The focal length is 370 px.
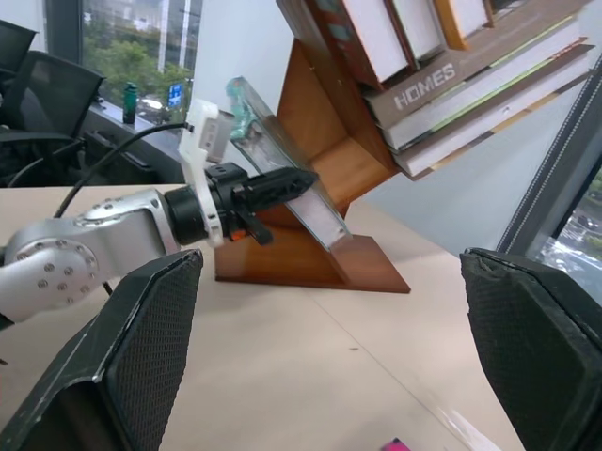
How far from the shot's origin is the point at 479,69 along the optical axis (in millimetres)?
369

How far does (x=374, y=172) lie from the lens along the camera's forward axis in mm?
452

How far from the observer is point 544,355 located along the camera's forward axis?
2.60 inches

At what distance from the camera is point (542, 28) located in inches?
14.11

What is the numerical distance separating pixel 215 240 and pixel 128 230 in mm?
69

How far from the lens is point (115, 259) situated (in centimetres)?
26.7

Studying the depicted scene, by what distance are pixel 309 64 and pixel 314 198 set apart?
0.783 ft

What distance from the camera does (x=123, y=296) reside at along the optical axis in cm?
7.3

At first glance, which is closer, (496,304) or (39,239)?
(496,304)

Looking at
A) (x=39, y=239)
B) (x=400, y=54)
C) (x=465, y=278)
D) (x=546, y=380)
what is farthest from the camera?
(x=400, y=54)

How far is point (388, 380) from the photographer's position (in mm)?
373

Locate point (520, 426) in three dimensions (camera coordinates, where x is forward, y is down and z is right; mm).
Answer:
(73, 40, 44)

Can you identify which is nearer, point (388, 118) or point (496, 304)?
point (496, 304)

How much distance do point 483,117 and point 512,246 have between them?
1.396ft

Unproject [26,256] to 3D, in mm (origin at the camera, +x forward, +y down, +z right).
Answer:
(234, 21, -172)

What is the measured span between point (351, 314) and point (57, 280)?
318 millimetres

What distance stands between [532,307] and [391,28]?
302 millimetres

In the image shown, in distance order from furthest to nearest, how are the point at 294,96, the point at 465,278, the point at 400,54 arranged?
the point at 294,96 → the point at 400,54 → the point at 465,278

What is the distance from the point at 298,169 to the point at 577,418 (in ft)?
0.982

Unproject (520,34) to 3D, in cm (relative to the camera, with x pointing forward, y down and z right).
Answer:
(35.9, -18.5, 21.8)

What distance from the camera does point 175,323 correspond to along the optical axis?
0.271ft

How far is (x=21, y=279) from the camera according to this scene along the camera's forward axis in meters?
0.230

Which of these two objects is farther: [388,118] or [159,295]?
[388,118]
